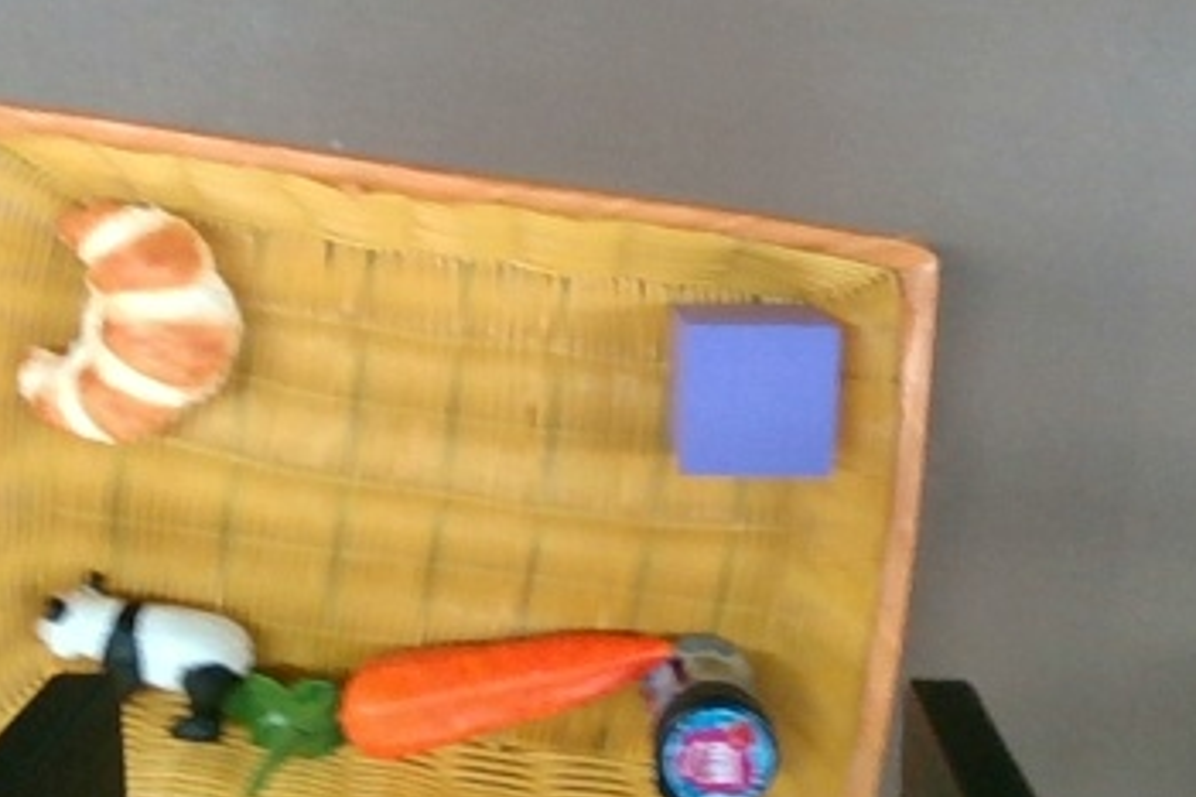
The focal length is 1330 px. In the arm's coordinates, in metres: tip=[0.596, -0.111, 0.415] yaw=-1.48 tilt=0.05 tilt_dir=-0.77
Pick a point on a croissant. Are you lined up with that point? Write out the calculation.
Croissant: at (155, 347)
Going straight down, the gripper lands at: (540, 346)
Gap right in the image ≈ -0.151 m
Gap up in the image ≈ 0.010 m
Image right, in the arm's axes = (cos(yaw), sin(yaw)) = (cos(-1.48), sin(-1.48)) = (0.091, -0.996)
Image up, in the arm's axes = (-sin(yaw), cos(yaw)) = (0.996, 0.091)
Move = gap right × image right + gap up × image up = -0.151 × (0.091, -0.996) + 0.010 × (0.996, 0.091) = (-0.004, 0.151) m
Target = tip + move = (0.596, -0.111) + (-0.004, 0.151) = (0.592, 0.040) m
Distance to move = √((-0.004)² + 0.151²) = 0.151 m
Lined up (within 0.02 m)? 0.151 ≥ 0.02, so no
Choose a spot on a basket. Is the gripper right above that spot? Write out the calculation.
Basket: at (428, 456)
Going straight down, the gripper lands at: (540, 346)
Gap right in the image ≈ -0.050 m
Gap up in the image ≈ -0.048 m
Image right, in the arm's axes = (cos(yaw), sin(yaw)) = (cos(-1.48), sin(-1.48)) = (0.091, -0.996)
Image up, in the arm's axes = (-sin(yaw), cos(yaw)) = (0.996, 0.091)
Move = gap right × image right + gap up × image up = -0.050 × (0.091, -0.996) + (-0.048) × (0.996, 0.091) = (-0.052, 0.045) m
Target = tip + move = (0.596, -0.111) + (-0.052, 0.045) = (0.544, -0.066) m
Distance to move = √((-0.052)² + 0.045²) = 0.069 m
Lined up (within 0.02 m)? 0.069 ≥ 0.02, so no
